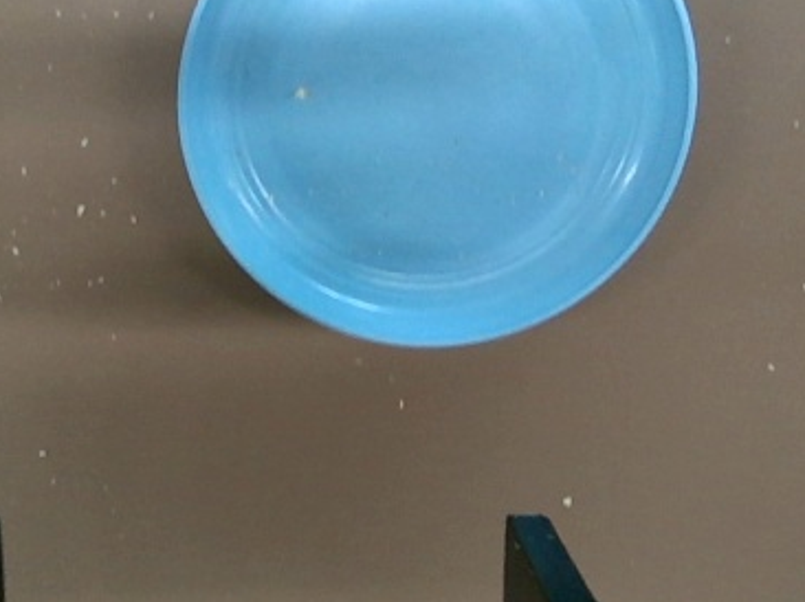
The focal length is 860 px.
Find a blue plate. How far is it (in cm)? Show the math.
Location: (438, 97)
Edges: (179, 91), (696, 91)
Apparent size = 696 - 179 = 517 px
Physical size ≈ 19.7 cm
Distance = focal length · physical size / apparent size = 860 · 19.7 / 517 = 32.8 cm
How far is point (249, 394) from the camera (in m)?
0.398
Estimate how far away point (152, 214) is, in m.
0.369
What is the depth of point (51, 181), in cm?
36.4
